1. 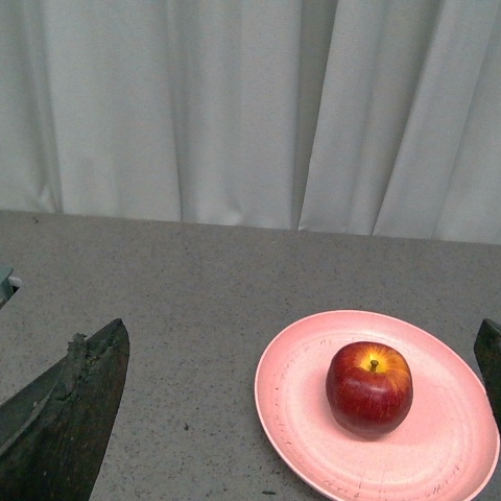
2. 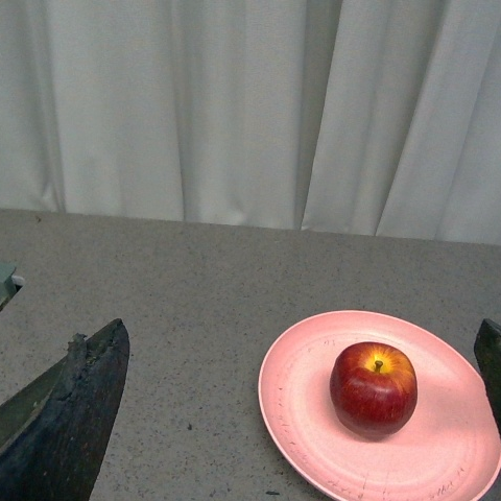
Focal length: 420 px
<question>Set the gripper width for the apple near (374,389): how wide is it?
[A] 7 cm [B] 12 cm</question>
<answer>A</answer>
